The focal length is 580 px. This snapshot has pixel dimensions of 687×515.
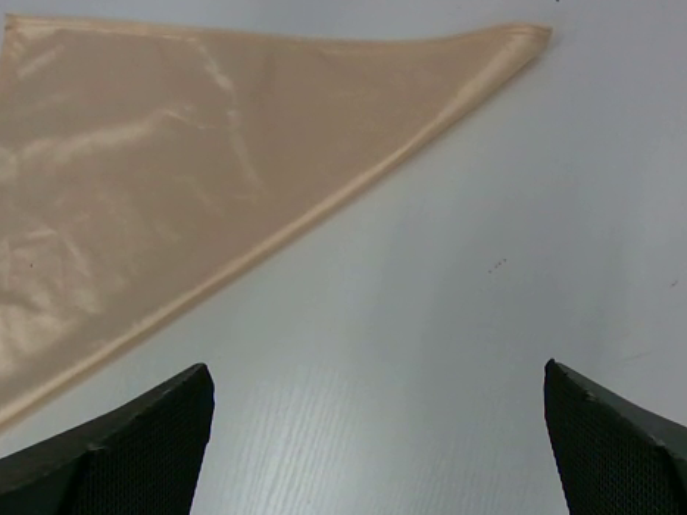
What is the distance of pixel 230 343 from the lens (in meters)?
0.408

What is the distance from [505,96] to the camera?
40.1 cm

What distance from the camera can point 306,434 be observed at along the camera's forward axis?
37.2cm

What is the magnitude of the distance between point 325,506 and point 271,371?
0.314ft

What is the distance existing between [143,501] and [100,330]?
1.200 feet

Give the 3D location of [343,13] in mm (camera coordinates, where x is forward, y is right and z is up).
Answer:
(462, 1, 190)

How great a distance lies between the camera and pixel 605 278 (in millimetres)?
346

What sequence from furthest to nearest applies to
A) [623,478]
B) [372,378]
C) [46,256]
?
[46,256], [372,378], [623,478]

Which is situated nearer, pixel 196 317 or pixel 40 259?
pixel 196 317

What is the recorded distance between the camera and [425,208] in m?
0.395

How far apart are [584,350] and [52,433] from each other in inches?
14.93

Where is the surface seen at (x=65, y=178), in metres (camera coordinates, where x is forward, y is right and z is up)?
(0.495, -0.229, 0.064)

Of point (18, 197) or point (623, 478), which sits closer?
point (623, 478)

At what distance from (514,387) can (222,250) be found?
0.228 metres

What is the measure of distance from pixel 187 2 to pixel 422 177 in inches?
10.69

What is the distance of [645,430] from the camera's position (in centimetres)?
9.3

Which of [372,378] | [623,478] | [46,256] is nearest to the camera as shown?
[623,478]

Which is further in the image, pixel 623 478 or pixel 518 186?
pixel 518 186

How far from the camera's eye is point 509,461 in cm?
33.1

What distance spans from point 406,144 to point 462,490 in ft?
0.769

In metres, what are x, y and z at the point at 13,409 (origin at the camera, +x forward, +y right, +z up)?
(0.442, -0.249, -0.116)

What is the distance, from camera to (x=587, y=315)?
34.3 centimetres

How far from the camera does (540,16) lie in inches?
16.20
